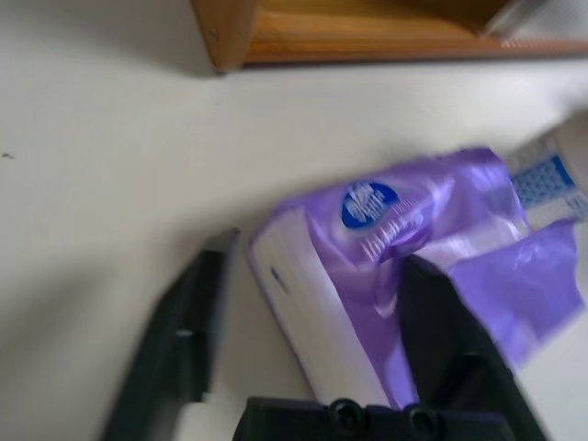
Q: what depth is point (537, 251) at
(in m)
A: Its depth is about 0.167 metres.
Q: Find the distance between point (402, 194) and the camera. (in m)
A: It's roughly 0.147 metres from the lens.
Q: how far between point (373, 220) and point (537, 251)
(in m)
A: It's about 0.088 metres.
Q: Point (178, 346) and point (373, 220): which of them is farther from the lens?
A: Point (373, 220).
Q: how far between point (84, 270) and point (269, 347)
(in m)
A: I get 0.078 metres.
Q: At what distance from the camera does point (382, 306) appear, in m?
A: The depth is 0.129 metres.
Q: In this picture, how far from the camera is point (269, 347), in m?
A: The depth is 0.148 metres.
